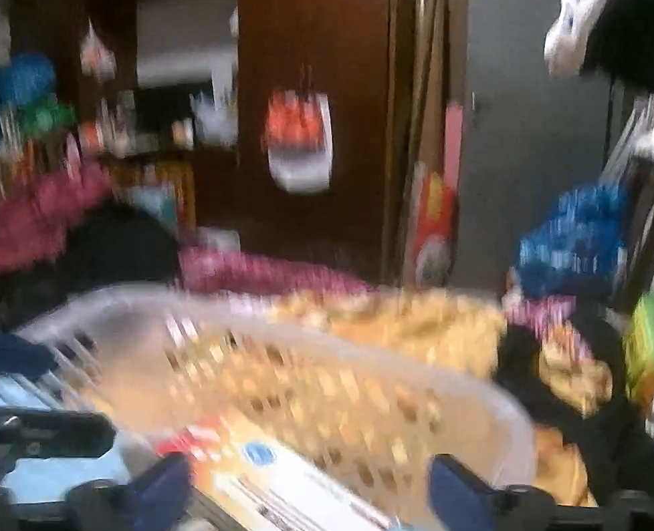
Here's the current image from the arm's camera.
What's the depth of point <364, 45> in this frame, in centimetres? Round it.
Its depth is about 215 cm.
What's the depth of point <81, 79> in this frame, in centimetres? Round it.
Its depth is about 268 cm.
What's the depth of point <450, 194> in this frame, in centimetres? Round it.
Its depth is about 246 cm.
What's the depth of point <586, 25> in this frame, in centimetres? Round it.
Its depth is about 85 cm.
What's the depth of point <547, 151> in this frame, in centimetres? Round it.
Its depth is about 231 cm.
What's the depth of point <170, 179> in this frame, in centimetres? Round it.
Its depth is about 264 cm.
